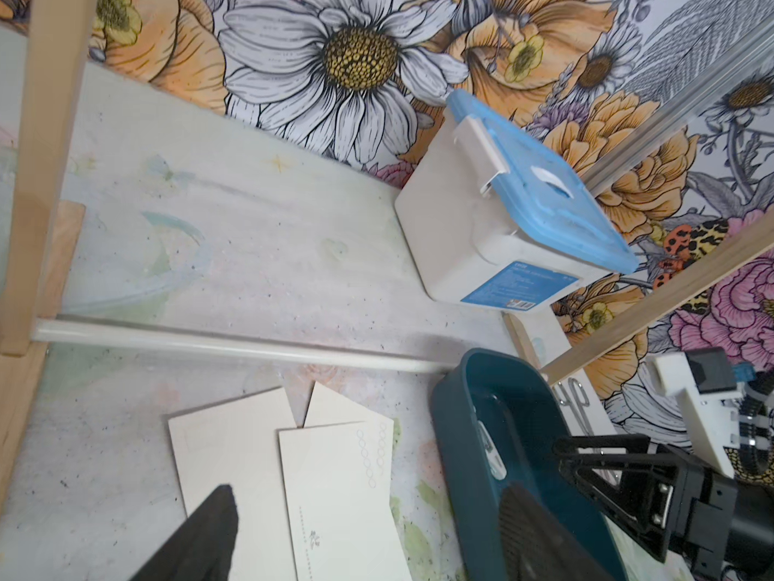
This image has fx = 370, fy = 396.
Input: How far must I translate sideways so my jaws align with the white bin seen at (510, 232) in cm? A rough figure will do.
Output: 15 cm to the right
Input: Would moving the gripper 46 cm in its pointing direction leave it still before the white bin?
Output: No
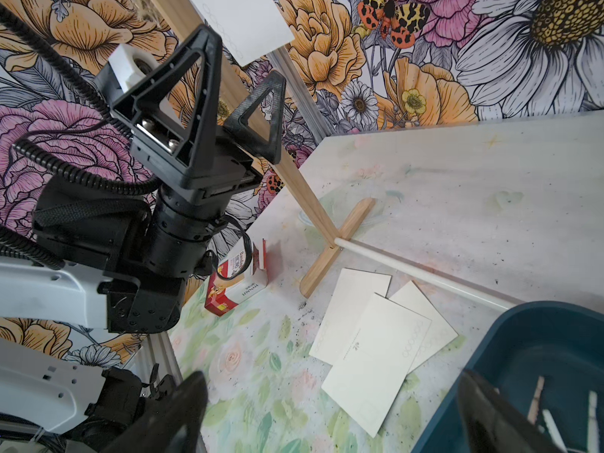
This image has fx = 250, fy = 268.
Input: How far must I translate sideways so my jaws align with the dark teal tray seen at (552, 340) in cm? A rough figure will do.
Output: 21 cm to the right
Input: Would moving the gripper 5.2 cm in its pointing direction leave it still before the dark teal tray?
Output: Yes
